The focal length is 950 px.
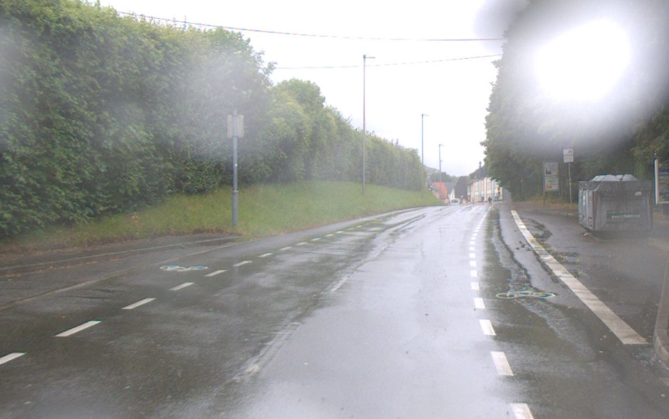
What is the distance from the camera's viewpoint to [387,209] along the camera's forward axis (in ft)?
170

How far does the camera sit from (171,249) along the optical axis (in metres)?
20.7

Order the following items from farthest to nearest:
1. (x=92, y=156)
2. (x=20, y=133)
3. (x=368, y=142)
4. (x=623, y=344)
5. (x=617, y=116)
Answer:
(x=368, y=142) > (x=617, y=116) > (x=92, y=156) > (x=20, y=133) > (x=623, y=344)

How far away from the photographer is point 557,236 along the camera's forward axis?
1028 inches

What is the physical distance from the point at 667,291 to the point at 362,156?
5082 cm

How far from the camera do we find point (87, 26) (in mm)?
19040

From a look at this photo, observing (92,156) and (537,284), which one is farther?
(92,156)

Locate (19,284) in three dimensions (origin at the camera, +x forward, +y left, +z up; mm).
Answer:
(13790, 4415, -997)

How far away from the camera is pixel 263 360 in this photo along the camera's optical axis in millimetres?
8056

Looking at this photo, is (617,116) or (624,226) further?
(617,116)

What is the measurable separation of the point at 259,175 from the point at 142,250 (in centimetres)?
1587

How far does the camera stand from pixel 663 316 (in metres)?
9.89

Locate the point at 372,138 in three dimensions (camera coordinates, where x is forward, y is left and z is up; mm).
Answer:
(69504, -2823, 4997)

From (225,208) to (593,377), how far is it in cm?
2123

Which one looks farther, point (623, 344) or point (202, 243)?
point (202, 243)

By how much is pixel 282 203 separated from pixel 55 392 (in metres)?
15.8

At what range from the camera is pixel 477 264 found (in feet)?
56.2

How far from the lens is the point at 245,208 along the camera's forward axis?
29.3 m

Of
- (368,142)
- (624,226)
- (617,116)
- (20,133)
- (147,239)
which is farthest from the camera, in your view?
(368,142)

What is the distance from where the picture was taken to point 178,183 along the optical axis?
87.5ft

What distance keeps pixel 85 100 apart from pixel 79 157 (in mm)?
1126

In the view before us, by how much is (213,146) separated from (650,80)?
527 inches

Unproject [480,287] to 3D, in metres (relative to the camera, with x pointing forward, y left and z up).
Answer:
(13.61, -2.11, -1.08)
